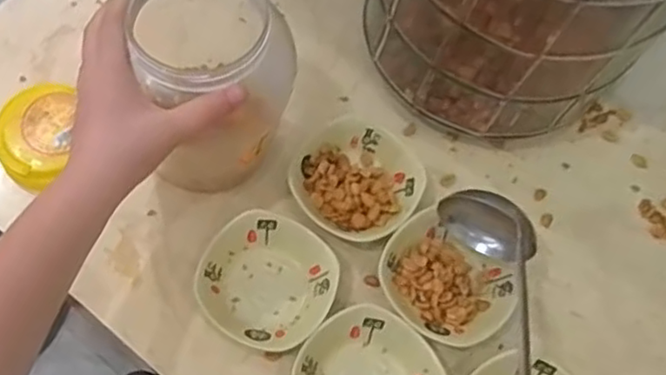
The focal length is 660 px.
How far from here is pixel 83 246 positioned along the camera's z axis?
37.9 cm

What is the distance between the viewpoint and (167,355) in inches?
19.40

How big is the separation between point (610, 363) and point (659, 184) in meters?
0.166

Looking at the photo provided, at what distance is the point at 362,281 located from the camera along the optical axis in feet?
1.775

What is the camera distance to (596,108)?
24.77 inches

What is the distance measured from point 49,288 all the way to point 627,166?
491mm

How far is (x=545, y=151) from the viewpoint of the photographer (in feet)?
1.992

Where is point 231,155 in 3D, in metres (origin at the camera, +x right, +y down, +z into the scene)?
(-0.076, -0.023, 0.478)

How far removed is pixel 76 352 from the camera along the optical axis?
46.47 inches

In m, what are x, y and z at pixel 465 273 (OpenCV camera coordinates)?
(0.100, 0.068, 0.537)

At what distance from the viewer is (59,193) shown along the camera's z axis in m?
0.370

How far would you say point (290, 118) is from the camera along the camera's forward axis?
59.6 centimetres

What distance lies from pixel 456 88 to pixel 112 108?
0.989 ft

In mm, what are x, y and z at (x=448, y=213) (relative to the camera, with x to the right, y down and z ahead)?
(80, 20, 499)

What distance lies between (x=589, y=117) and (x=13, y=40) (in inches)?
20.49

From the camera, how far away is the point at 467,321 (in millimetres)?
522

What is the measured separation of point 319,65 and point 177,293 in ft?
0.815

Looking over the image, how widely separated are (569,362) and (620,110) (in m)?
0.235
